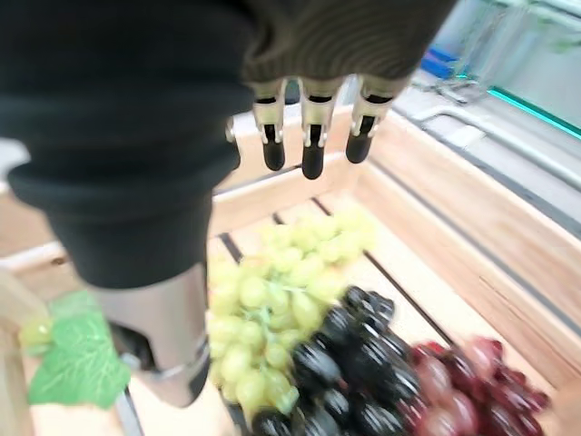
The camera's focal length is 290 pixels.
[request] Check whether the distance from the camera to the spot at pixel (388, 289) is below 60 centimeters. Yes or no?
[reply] Yes.
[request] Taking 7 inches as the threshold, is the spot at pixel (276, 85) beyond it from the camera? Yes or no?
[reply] No.
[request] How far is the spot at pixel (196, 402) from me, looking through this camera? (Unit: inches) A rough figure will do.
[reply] About 9 inches from the camera.
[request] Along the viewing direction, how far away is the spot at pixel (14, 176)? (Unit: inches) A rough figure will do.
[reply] Looks like 2 inches.
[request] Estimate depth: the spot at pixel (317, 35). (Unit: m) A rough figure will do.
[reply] The depth is 0.06 meters.
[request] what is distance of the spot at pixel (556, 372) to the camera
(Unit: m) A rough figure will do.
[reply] Depth: 0.27 meters.
